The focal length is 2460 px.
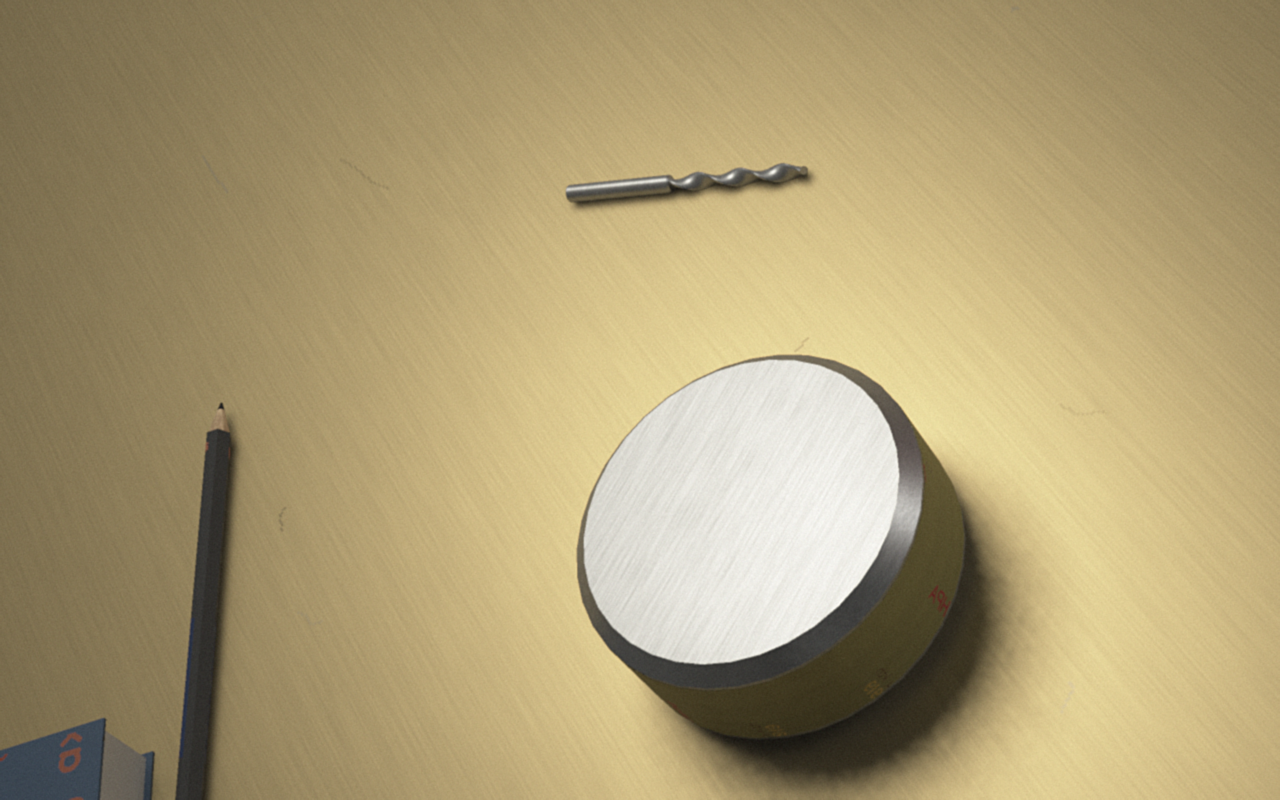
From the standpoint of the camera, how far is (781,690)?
530mm

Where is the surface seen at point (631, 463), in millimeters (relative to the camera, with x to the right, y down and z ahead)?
(-2, 15, 569)

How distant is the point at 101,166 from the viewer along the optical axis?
0.777m

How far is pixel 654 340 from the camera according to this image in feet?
2.078

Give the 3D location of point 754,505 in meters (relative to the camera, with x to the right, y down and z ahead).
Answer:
(0.025, 0.023, 0.547)

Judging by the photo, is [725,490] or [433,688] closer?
[725,490]

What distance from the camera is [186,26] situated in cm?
79.5

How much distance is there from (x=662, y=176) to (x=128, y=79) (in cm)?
22.5

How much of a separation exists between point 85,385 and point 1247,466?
0.352 meters

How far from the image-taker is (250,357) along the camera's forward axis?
0.699m

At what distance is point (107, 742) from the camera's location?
24.51 inches

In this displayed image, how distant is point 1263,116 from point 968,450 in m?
0.107

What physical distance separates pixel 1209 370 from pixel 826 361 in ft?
0.282

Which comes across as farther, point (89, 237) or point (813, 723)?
point (89, 237)

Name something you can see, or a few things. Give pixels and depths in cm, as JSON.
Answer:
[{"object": "can", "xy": [771, 547], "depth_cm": 53.9}]

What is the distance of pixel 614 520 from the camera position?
22.14 inches

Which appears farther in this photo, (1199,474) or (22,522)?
(22,522)

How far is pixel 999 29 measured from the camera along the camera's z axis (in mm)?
636
